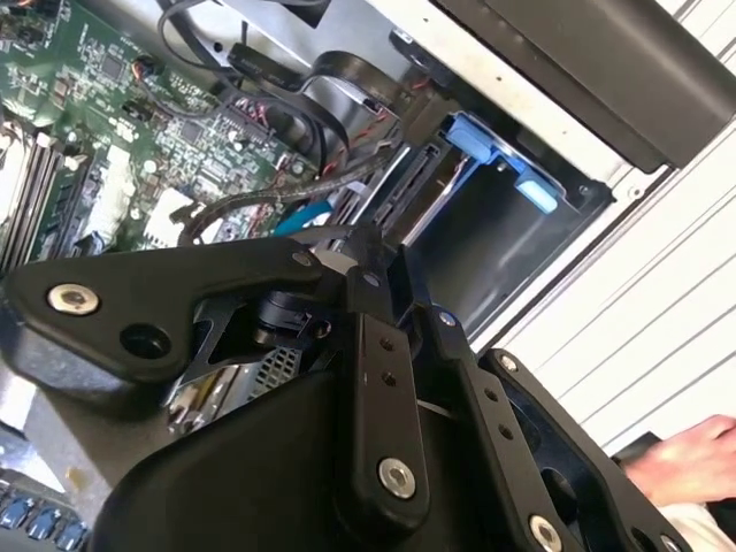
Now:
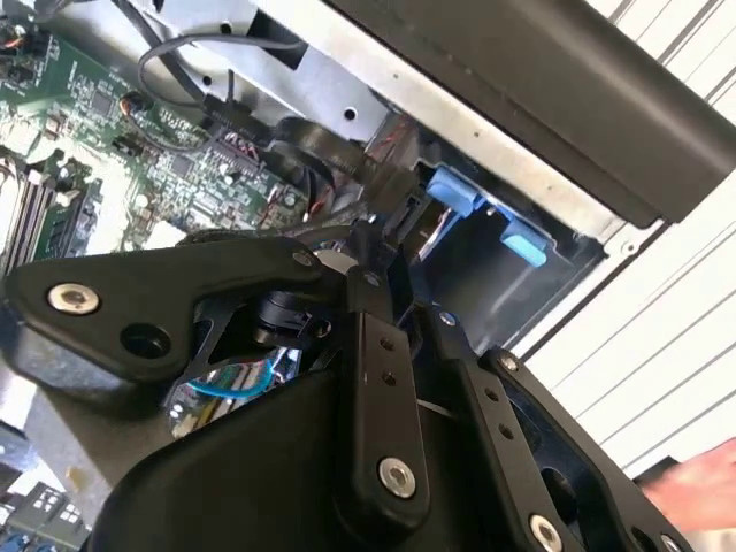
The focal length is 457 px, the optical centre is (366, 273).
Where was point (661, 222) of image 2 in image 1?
[666, 167]
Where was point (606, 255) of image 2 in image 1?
[614, 200]
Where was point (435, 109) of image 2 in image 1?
[461, 53]
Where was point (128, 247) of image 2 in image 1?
[134, 215]
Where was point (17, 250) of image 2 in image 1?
[22, 215]
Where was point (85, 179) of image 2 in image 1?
[93, 145]
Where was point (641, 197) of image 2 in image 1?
[648, 142]
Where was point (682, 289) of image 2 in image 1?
[672, 262]
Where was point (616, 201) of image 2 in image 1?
[625, 146]
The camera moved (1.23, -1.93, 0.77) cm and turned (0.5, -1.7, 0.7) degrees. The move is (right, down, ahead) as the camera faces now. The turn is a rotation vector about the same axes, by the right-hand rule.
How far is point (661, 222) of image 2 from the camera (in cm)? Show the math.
In image 1: (666, 167)
Lens distortion: small
With the camera's turn undone = (666, 167) rotated by (-0.5, 1.7, -0.7) degrees = (684, 165)
Shift in y = 165 − 222 = -57 px
Pixels from centre = 165 − 273 = -108 px
Depth = (focal length × move down − pixels from centre × move ahead) ÷ shift = (457 × (-1.93) − (-108) × 0.77) ÷ (-57) = (-882.01 − (-83.16)) ÷ (-57) = -798.85 ÷ (-57) = 14.0 cm
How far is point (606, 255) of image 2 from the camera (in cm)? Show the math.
In image 1: (614, 200)
Lens distortion: small
With the camera's turn undone = (614, 200) rotated by (-0.5, 1.7, -0.7) degrees = (631, 200)
Shift in y = 200 − 255 = -55 px
Pixels from centre = 200 − 273 = -73 px
Depth = (focal length × move down − pixels from centre × move ahead) ÷ shift = (457 × (-1.93) − (-73) × 0.77) ÷ (-55) = (-882.01 − (-56.21)) ÷ (-55) = -825.8 ÷ (-55) = 15.0 cm
